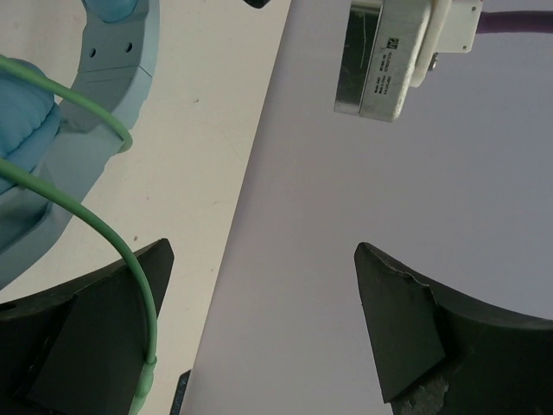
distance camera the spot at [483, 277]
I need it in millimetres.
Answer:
470 mm
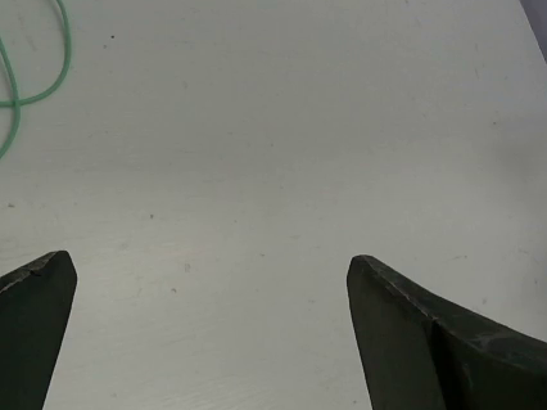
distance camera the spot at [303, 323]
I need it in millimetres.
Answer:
404 mm
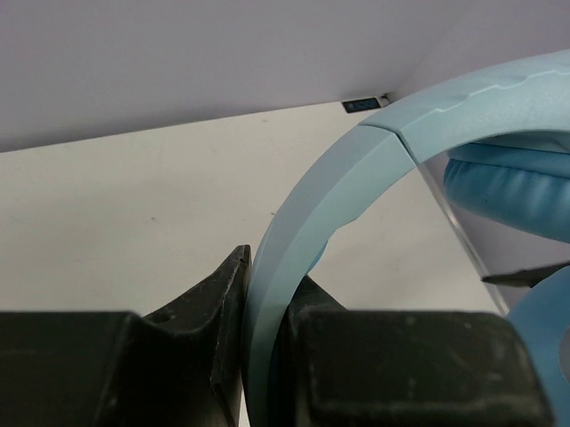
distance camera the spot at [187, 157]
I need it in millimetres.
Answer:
630 mm
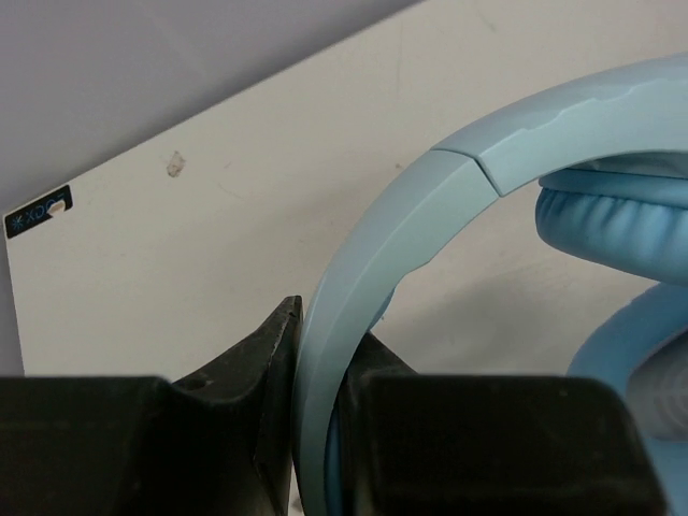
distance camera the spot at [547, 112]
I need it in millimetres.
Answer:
78 mm
